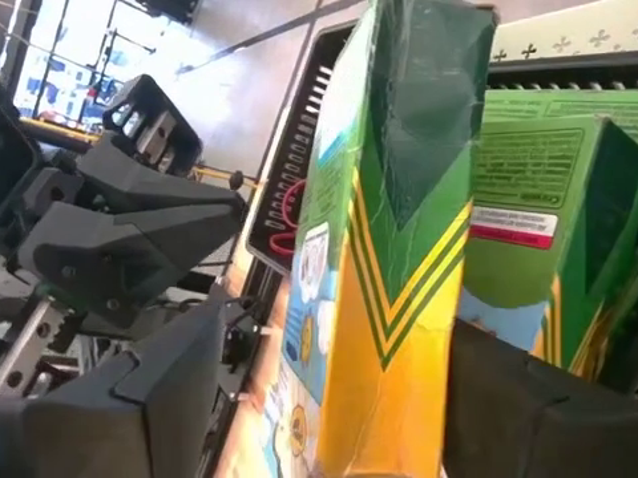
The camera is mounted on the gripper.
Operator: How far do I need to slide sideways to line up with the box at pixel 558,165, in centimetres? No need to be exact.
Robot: right by 6 centimetres
